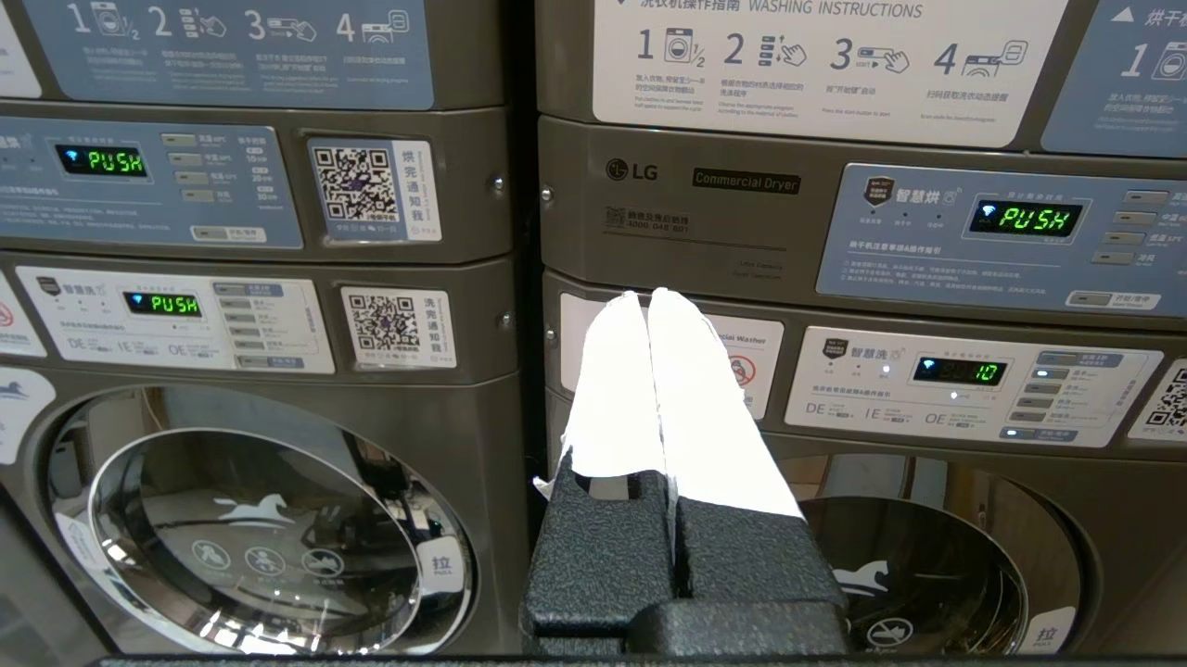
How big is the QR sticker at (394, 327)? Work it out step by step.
Physical span ≈ 9.7 cm
Edges: (349, 328), (450, 326)
Span in pixels = √((450 - 349)² + (328 - 326)²) = 101 px
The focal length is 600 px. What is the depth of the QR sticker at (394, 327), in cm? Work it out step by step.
Distance = focal length × physical span / span in pixels = 600 × 9.7 / 101 = 57.6 cm
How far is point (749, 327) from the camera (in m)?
0.501
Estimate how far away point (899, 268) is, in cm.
45.5
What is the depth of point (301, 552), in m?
0.770
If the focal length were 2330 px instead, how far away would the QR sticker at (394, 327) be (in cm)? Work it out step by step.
Distance = focal length × physical span / span in pixels = 2330 × 9.7 / 101 = 223.8 cm
